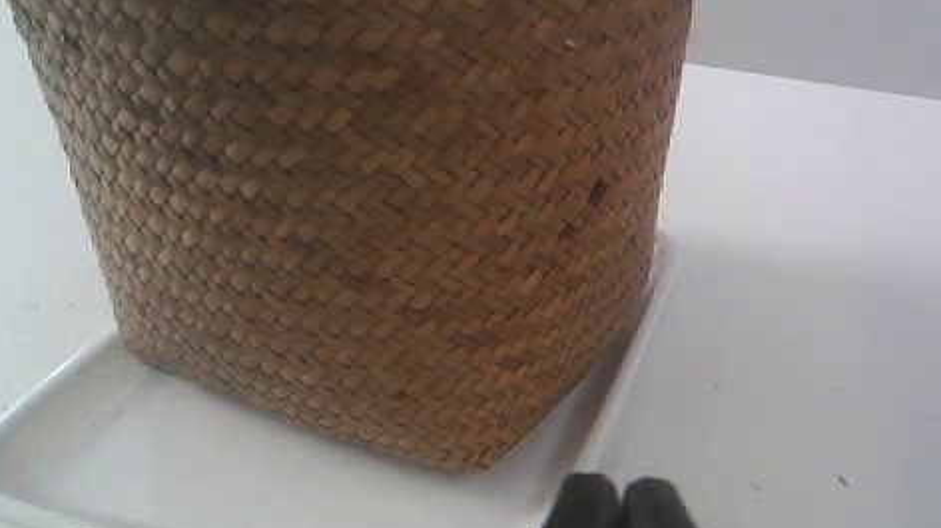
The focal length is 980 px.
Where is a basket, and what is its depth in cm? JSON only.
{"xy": [363, 90], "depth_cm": 25.1}
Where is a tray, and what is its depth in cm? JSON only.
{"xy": [118, 461], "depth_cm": 33.7}
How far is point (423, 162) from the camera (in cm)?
26.6
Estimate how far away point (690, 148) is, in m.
0.585
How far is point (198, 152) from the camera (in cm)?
27.0
